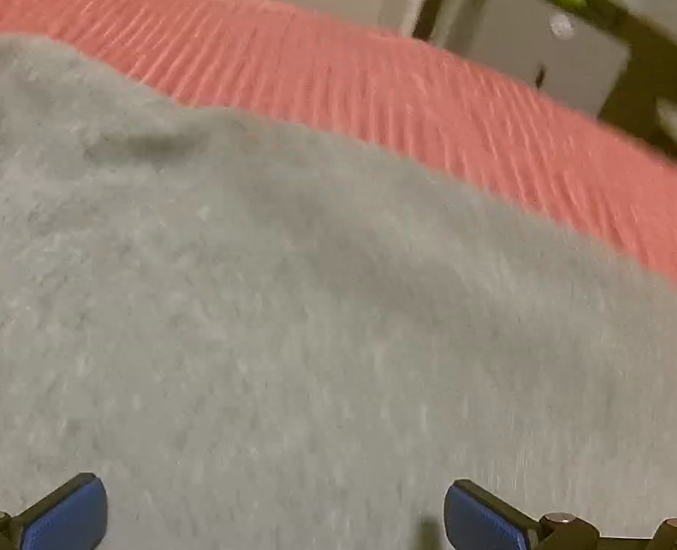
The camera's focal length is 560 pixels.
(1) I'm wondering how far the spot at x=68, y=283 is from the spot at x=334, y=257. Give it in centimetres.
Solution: 10.6
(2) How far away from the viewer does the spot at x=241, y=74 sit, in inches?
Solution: 15.1
